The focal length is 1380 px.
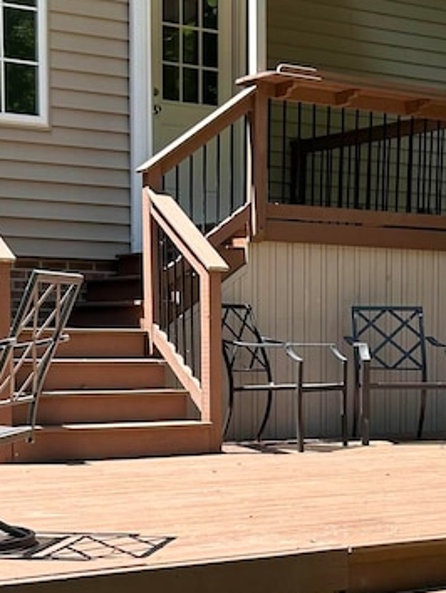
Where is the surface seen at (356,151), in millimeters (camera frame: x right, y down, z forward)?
(990, -1071, 10323)

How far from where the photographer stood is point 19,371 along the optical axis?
688 cm

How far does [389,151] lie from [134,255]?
263 cm

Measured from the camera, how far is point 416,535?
4.31 meters

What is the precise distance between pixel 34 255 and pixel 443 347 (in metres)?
2.59

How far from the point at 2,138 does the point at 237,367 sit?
2001 millimetres

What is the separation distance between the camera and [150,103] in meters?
8.99

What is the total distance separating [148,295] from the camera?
25.5 ft

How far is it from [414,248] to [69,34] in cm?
257

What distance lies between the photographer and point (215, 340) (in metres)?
7.07

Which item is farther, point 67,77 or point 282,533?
point 67,77

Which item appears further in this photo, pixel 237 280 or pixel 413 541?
pixel 237 280

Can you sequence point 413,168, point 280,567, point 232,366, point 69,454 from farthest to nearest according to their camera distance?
1. point 413,168
2. point 232,366
3. point 69,454
4. point 280,567

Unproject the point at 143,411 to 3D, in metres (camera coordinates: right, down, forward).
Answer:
(-0.41, 0.59, 7.07)

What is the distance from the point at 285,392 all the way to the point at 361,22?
3.83 m

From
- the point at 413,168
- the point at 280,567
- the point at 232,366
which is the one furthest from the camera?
the point at 413,168

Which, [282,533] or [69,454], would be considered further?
[69,454]

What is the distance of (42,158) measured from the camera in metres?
8.63

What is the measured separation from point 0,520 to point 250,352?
376 centimetres

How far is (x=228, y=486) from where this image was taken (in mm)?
5717

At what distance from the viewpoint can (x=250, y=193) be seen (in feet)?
26.4

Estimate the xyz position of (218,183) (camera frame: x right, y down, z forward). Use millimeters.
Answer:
(-28, -774, 9573)

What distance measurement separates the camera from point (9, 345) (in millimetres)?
4237
